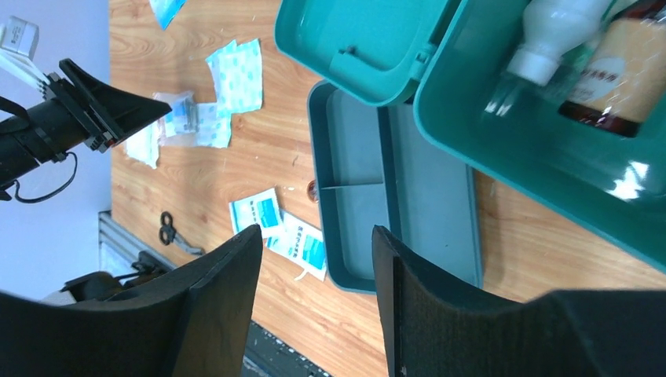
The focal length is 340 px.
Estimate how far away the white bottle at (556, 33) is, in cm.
20.3
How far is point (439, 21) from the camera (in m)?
0.17
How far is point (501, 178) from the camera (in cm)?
16.1
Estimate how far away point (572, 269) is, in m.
0.25
